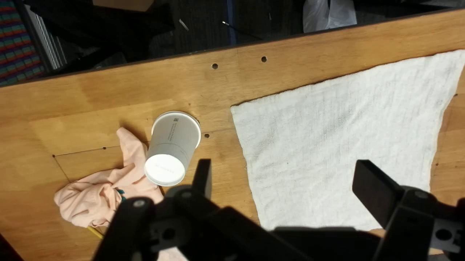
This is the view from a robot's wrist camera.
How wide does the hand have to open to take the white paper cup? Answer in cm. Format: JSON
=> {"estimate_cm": 6.8}
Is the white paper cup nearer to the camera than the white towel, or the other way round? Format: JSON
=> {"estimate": "white paper cup"}
